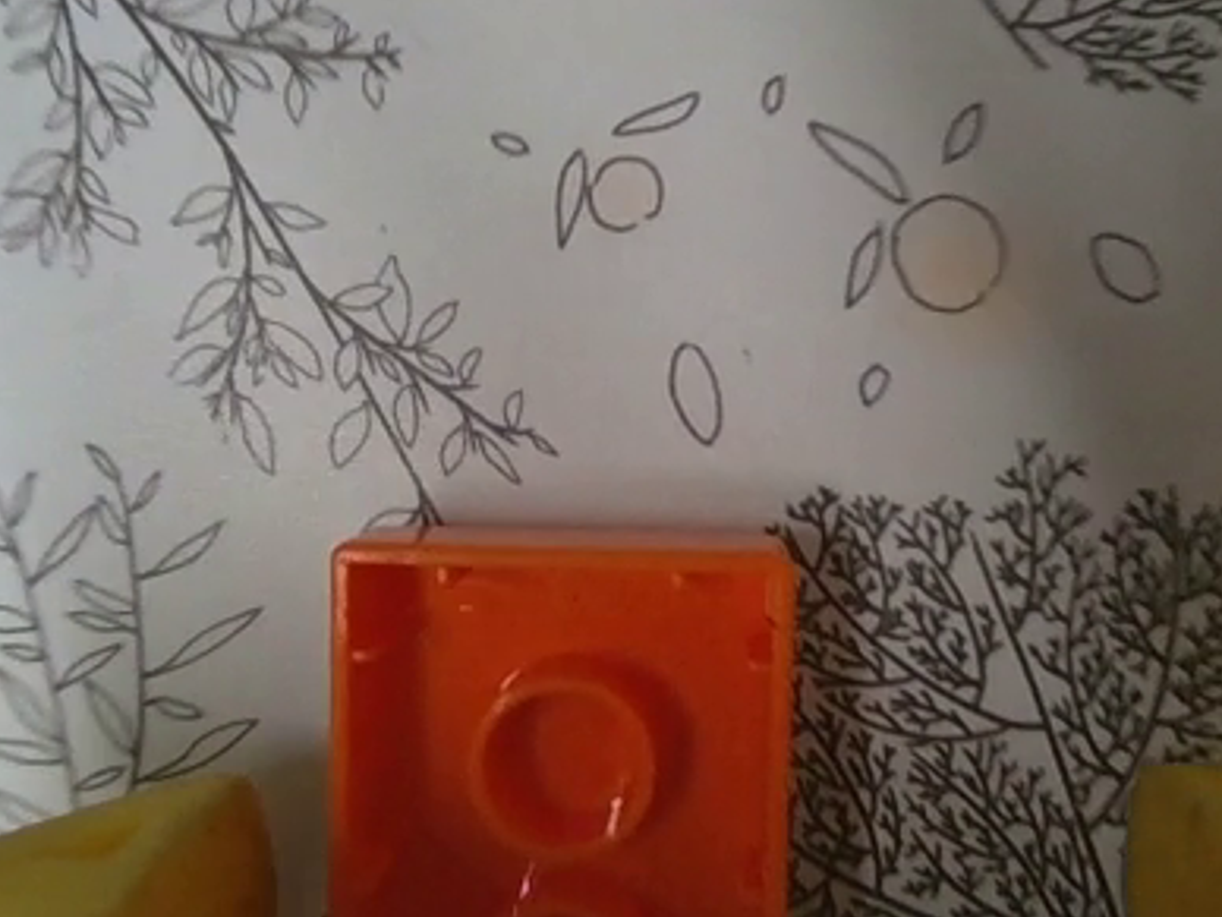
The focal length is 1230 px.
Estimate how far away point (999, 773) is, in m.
0.097
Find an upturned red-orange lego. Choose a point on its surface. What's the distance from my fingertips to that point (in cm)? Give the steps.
Where the fingertips would meet: at (698, 830), depth ≈ 9.3 cm
Upturned red-orange lego: at (565, 817), depth ≈ 8.8 cm
Forward = object depth - fingertip depth = 8.8 - 9.3 = -0.5 cm
Right of the fingertips ≈ -1.0 cm
Down from the fingertips ≈ -0.3 cm
Straight-line distance = √(forward² + right² + down²) = √((-0.5)² + (-1.0)² + (-0.3)²) = 1.2 cm
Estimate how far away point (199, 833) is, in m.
0.083
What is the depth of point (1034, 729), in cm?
9.7
